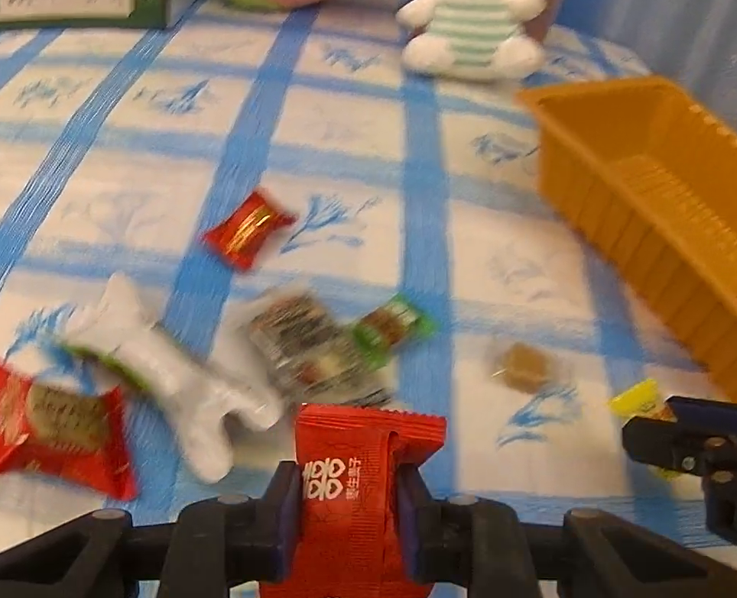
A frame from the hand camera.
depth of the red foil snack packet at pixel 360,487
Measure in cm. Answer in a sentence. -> It's roughly 13.4 cm from the lens.
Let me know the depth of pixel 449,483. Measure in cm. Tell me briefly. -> About 23.4 cm.
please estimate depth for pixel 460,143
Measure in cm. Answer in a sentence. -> Its depth is about 40.7 cm.
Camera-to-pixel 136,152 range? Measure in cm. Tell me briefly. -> Close to 34.1 cm.
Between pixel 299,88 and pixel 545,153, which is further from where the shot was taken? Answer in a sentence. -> My answer is pixel 299,88.
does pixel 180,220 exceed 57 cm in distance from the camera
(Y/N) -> N
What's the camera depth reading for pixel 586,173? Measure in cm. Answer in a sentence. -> The camera is 31.8 cm from pixel 586,173.
